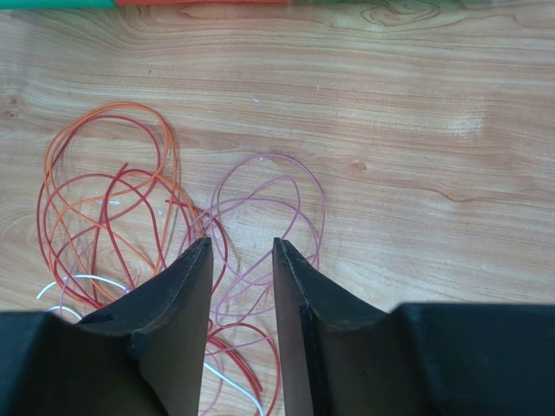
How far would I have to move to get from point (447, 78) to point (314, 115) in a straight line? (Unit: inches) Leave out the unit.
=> 3.2
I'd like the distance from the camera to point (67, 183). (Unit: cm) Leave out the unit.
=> 27.5
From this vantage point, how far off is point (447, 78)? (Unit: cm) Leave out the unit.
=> 23.7
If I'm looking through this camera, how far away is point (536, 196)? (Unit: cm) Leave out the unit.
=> 22.9
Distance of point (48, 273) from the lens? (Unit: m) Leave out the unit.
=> 0.276
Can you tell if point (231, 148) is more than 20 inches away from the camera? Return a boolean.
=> False
